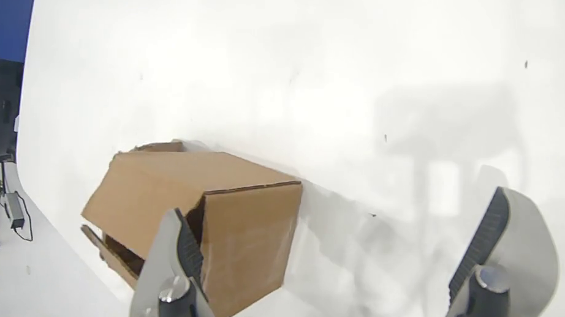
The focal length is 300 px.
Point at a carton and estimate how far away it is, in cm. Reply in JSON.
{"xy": [228, 232], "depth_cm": 15.1}
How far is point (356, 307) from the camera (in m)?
0.191
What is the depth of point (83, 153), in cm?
32.8
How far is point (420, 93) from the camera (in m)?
0.163
